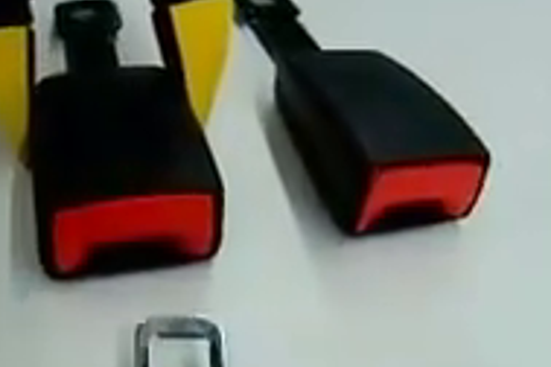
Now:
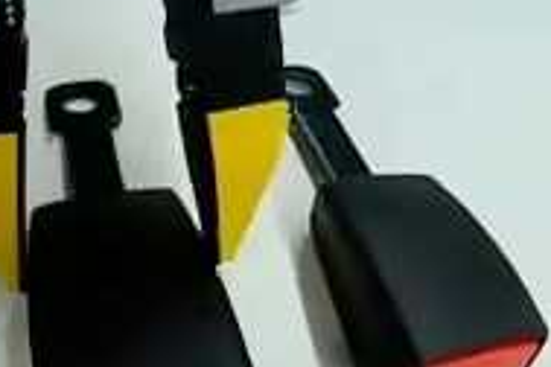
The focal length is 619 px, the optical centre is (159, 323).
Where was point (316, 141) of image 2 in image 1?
[278, 36]
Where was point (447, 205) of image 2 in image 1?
[394, 70]
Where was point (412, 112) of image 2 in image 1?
[368, 21]
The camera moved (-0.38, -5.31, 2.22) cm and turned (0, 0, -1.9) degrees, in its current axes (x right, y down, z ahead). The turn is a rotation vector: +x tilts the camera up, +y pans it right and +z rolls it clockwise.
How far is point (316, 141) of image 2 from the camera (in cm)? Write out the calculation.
Match in image 1: (278, 36)
Lens distortion: too large to triangulate
Depth by eye ≈ 22.2 cm
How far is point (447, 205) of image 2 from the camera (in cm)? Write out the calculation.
Match in image 1: (394, 70)
Lens distortion: too large to triangulate
Depth by eye ≈ 18.1 cm
